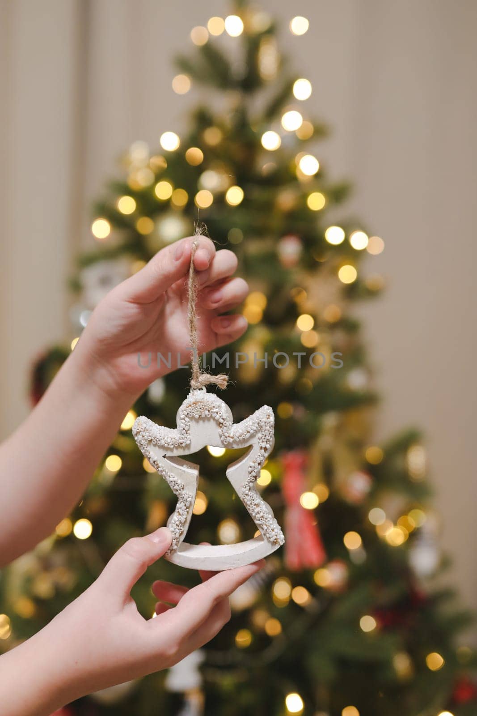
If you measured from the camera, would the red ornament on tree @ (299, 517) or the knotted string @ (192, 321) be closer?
the knotted string
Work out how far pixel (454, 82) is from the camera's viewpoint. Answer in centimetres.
about 98.2 centimetres
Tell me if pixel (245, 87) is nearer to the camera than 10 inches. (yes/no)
no
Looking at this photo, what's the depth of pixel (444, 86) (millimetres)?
about 983 millimetres
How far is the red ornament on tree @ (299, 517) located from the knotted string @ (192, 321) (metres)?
about 0.314 metres
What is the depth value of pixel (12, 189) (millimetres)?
about 973 millimetres
